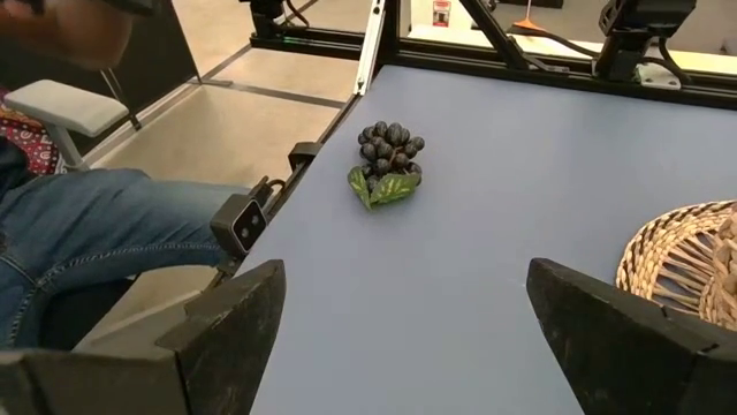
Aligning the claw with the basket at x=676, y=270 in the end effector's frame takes 27.5 cm right and 11.8 cm down.
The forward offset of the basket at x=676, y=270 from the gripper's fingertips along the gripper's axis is 20.7 cm.
